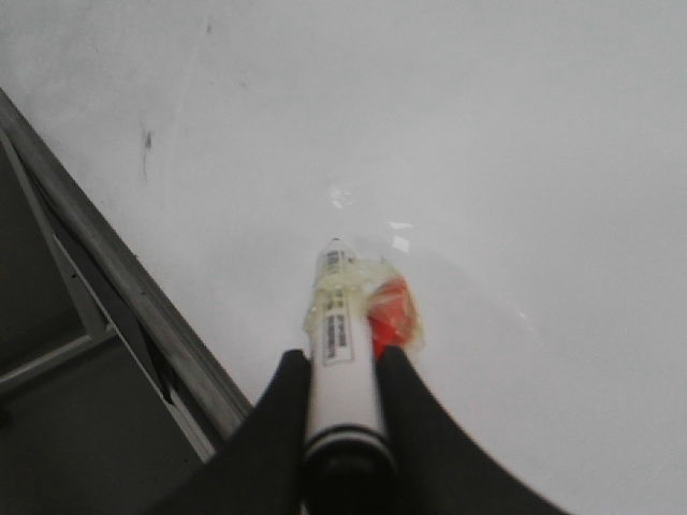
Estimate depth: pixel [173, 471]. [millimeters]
Estimated at 1098 millimeters.
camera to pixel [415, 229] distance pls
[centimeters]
Approximately 21.1 centimeters.
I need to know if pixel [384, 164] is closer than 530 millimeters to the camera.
yes
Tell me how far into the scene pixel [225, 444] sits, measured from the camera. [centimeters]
Somewhere near 7.8 centimeters.
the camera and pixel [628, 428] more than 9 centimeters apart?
yes
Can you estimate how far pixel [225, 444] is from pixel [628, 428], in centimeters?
That's roughly 13.6 centimeters.
